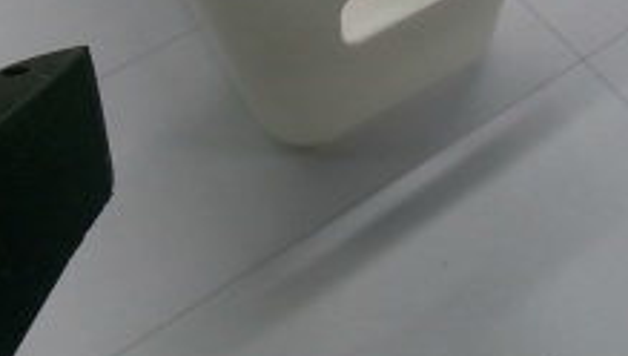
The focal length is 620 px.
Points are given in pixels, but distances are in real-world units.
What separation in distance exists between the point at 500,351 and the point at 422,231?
0.133 ft

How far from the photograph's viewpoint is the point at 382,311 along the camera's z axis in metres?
0.182

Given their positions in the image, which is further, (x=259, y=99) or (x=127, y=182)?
(x=127, y=182)

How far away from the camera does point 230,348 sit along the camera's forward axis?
0.184m

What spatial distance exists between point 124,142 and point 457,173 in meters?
0.112

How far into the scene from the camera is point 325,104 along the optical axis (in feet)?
0.581

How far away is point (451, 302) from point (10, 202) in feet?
0.434

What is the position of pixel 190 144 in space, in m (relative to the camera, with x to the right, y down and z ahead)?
(-0.041, -0.011, 0.214)

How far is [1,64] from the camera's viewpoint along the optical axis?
0.239 m

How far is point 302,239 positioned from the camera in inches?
7.64

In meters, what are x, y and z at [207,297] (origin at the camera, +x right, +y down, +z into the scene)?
(-0.031, 0.035, 0.191)

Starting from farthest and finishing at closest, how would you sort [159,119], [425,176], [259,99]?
[159,119], [425,176], [259,99]

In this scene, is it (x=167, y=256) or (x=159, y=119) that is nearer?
(x=167, y=256)

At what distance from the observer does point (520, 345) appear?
0.565 feet

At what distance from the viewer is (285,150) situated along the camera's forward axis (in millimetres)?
207

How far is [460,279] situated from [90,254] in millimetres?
114

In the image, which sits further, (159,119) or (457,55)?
(159,119)

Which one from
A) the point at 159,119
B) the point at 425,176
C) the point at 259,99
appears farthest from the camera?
the point at 159,119

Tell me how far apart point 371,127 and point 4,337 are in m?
0.145

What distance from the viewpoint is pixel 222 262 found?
0.195 metres

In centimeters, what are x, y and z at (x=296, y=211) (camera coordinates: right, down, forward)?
(-0.5, 1.0, 19.8)

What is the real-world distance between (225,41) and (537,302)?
112 mm

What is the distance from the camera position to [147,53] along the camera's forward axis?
23.2 cm
